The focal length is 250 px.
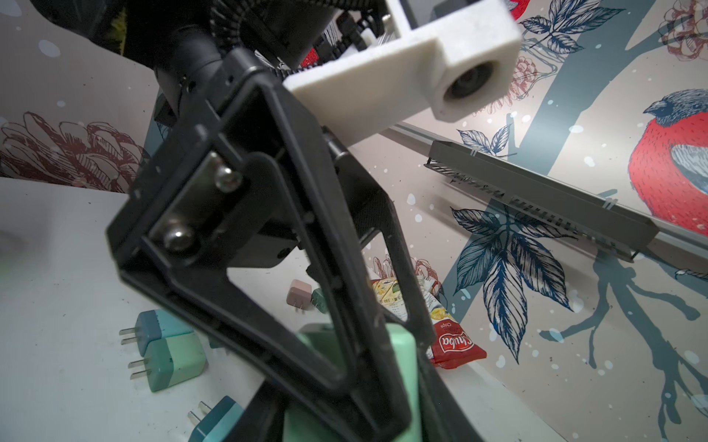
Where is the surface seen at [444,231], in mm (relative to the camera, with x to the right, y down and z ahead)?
(264, 39, 716)

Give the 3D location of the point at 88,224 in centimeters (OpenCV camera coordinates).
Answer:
(-42.4, 1.1, 39.7)

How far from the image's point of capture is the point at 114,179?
558 millimetres

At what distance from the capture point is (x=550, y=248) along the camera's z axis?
1.878ft

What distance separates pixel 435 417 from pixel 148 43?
207 mm

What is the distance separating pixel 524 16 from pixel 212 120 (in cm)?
89.2

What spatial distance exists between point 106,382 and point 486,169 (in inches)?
24.60

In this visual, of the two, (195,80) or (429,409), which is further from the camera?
(195,80)

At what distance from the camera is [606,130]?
0.537 meters

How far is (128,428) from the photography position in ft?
0.705

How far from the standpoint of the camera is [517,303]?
0.597 meters

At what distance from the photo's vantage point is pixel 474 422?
413 mm

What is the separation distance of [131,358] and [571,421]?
0.781 m

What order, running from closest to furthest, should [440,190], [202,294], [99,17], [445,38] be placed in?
[202,294] → [445,38] → [99,17] → [440,190]

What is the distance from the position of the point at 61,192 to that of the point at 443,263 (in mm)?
830

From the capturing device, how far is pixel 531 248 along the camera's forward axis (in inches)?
23.36

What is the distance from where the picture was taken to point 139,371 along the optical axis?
0.254 m

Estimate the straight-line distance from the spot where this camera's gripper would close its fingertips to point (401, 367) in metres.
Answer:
0.029

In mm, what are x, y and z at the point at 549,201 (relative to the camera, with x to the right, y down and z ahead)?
(354, -26, 446)

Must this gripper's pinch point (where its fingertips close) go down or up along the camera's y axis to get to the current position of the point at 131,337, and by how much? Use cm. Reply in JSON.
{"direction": "down", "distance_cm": 7.7}

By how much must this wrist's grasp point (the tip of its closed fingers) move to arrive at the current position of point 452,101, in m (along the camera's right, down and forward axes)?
(0.043, -0.096, 0.010)

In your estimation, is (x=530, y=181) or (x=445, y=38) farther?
(x=530, y=181)

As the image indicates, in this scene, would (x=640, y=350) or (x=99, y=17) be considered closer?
(x=99, y=17)

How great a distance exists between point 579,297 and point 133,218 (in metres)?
0.738

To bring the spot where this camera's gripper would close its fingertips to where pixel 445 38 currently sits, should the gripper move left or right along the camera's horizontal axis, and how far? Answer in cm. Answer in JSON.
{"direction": "right", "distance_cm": 3.3}

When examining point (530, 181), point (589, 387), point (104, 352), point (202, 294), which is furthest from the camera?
point (589, 387)

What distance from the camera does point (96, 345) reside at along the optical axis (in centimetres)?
25.7
